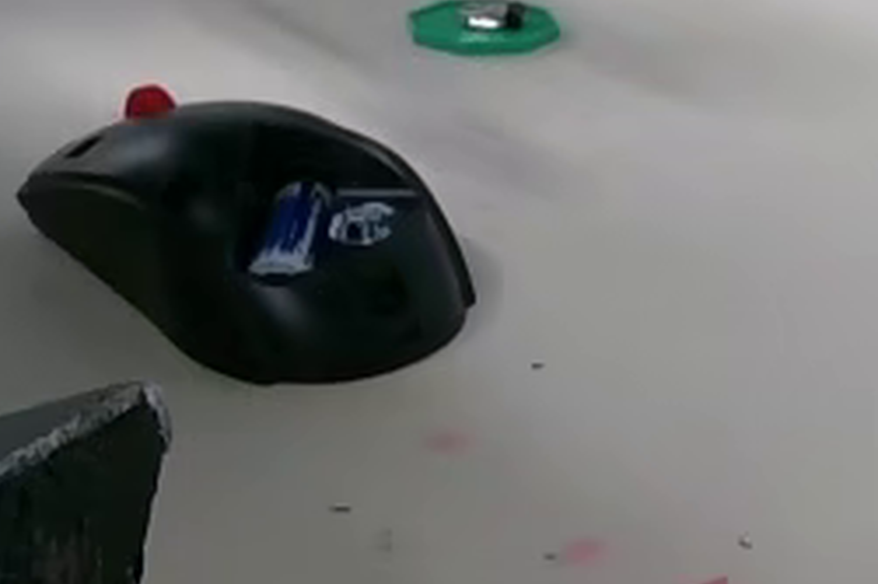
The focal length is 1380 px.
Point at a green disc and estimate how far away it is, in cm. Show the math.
Position in the image: (459, 26)
Edge pixels: (411, 26), (557, 26)
Size in pixels = 557 - 411 = 146 px
True size ~ 4.7 cm
Depth = focal length * true size / size in pixels = 1380 * 4.7 / 146 = 44.4 cm
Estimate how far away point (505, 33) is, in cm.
43.3
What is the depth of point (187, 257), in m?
0.25
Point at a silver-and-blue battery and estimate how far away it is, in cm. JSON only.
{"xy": [306, 208], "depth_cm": 26.1}
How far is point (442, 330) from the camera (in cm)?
26.5
